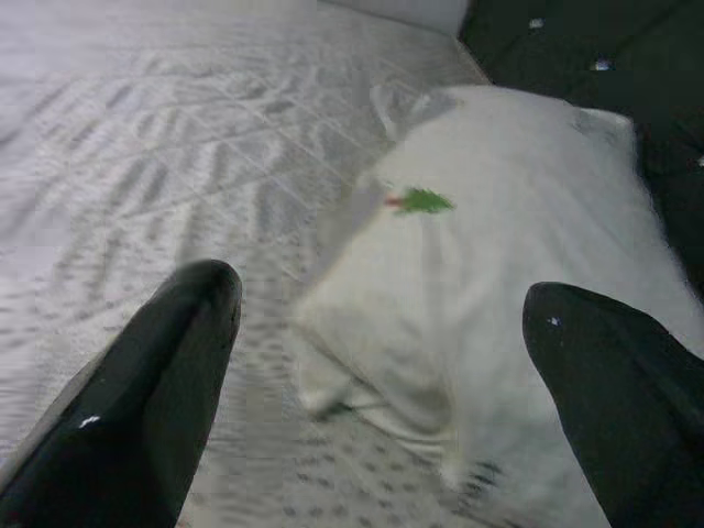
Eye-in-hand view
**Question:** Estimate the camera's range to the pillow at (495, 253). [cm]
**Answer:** 32.2 cm

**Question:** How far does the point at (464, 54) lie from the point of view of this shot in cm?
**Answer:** 120.2 cm

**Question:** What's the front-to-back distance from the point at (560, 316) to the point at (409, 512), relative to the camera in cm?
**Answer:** 22.8 cm

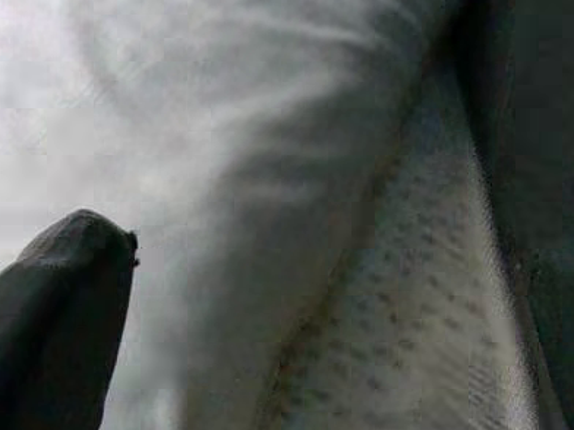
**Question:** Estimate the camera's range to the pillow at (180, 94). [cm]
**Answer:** 27.1 cm

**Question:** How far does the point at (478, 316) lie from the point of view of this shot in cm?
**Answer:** 37.4 cm

